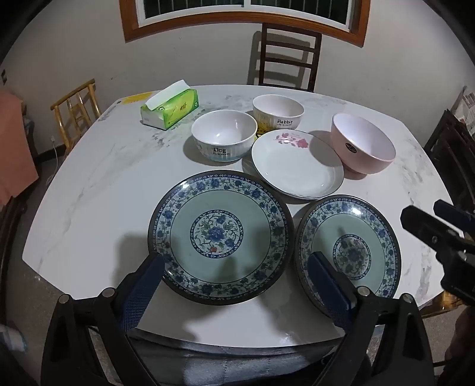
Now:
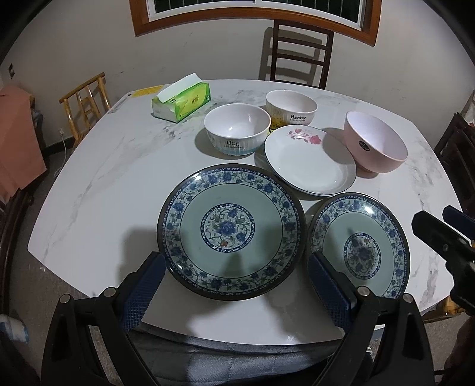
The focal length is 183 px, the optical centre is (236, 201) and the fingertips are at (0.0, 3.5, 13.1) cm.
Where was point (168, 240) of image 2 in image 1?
[159, 247]
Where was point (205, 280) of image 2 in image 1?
[196, 286]
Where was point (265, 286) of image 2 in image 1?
[255, 290]
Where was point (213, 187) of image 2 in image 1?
[201, 194]
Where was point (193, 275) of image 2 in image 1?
[184, 281]
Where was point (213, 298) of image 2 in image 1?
[205, 303]
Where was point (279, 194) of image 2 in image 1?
[267, 199]
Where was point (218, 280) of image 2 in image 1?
[209, 286]
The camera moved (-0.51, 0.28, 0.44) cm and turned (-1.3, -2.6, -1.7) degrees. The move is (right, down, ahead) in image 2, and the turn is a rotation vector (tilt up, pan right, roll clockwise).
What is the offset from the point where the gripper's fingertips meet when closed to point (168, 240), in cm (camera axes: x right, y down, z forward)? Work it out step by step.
In image 1: (159, 247)
Lens distortion: small
With the camera's turn undone = (159, 247) rotated by (1.3, 2.6, 1.7) degrees = (168, 240)
Parallax in x = 168 - 168 = 0 px, too small to triangulate
Estimated depth ≈ 22.6 cm
Right of the camera ≈ -8.9 cm
Down from the camera ≈ 5.0 cm
Offset = (right, down, depth) - fingertips = (-8.9, 5.0, 22.6) - (0.0, 3.5, 13.1) = (-8.9, 1.5, 9.5) cm
Between the fingers? no
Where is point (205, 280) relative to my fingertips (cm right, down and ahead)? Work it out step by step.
In image 1: (196, 286)
Lens distortion: small
With the camera's turn undone = (196, 286) rotated by (1.3, 2.6, 1.7) degrees = (203, 279)
Parallax in x = 203 - 205 = -2 px, too small to triangulate
Estimated depth ≈ 20.1 cm
Right of the camera ≈ -3.7 cm
Down from the camera ≈ 9.4 cm
Offset = (right, down, depth) - fingertips = (-3.7, 9.4, 20.1) - (0.0, 3.5, 13.1) = (-3.7, 5.9, 7.0) cm
Between the fingers? no
